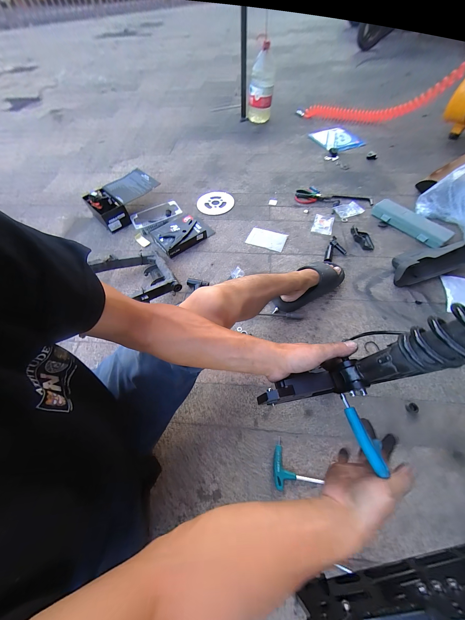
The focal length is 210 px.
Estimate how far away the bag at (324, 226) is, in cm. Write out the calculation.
Opposite edges: (310, 228), (331, 233)
Real span ≈ 9.1 cm
Span in pixels = √((331 - 310)² + (233 - 228)²) = 22 px
Distance = focal length × real span / span in pixels = 210 × 9.1 / 22 = 86.9 cm
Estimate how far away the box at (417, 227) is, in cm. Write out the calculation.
Opposite edges: (373, 206), (447, 242)
Real span ≈ 33.1 cm
Span in pixels = √((447 - 373)² + (242 - 206)²) = 82 px
Distance = focal length × real span / span in pixels = 210 × 33.1 / 82 = 84.8 cm
